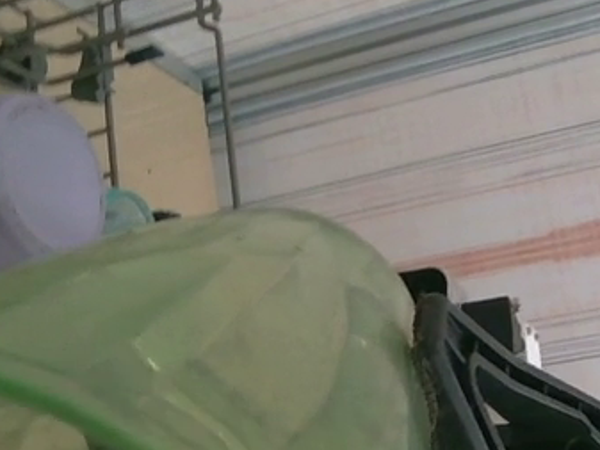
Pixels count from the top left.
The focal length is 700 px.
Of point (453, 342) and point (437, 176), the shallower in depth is point (453, 342).
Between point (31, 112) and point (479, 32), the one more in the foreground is point (31, 112).
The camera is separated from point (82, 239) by 267 mm.
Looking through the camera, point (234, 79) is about 826 mm away.
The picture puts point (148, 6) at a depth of 688 mm.
